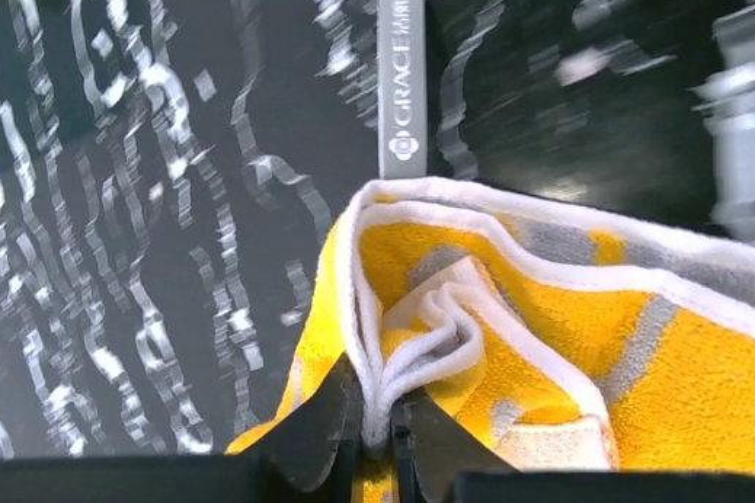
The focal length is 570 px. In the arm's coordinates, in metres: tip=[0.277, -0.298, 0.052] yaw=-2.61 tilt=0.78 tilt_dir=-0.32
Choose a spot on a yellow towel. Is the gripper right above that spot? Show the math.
Yellow towel: pixel (586, 337)
Going straight down, the gripper lands at: (453, 326)
Error right in the picture: about 0.047 m
Error up in the picture: about 0.013 m
Picture right, in the arm's axes = (cos(yaw), sin(yaw)) = (cos(-2.61), sin(-2.61)) = (-0.862, -0.507)
Picture up, in the arm's axes = (-sin(yaw), cos(yaw)) = (0.507, -0.862)
Move = error right * picture right + error up * picture up = 0.047 * (-0.862, -0.507) + 0.013 * (0.507, -0.862) = (-0.034, -0.035) m
Target = tip + move = (0.277, -0.298) + (-0.034, -0.035) = (0.243, -0.333) m
Length of the move = sqrt((-0.034)^2 + (-0.035)^2) = 0.049 m
Lined up (within 0.02 m)? 0.049 >= 0.02, so no
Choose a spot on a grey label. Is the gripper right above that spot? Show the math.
Grey label: pixel (403, 74)
Going straight down, the gripper lands at: (453, 326)
Error right in the picture: about -0.015 m
Error up in the picture: about 0.076 m
Picture right, in the arm's axes = (cos(yaw), sin(yaw)) = (cos(-2.61), sin(-2.61)) = (-0.862, -0.507)
Picture up, in the arm's axes = (-sin(yaw), cos(yaw)) = (0.507, -0.862)
Move = error right * picture right + error up * picture up = -0.015 * (-0.862, -0.507) + 0.076 * (0.507, -0.862) = (0.051, -0.058) m
Target = tip + move = (0.277, -0.298) + (0.051, -0.058) = (0.328, -0.356) m
Length of the move = sqrt(0.051^2 + (-0.058)^2) = 0.077 m
Lined up (within 0.02 m)? 0.077 >= 0.02, so no
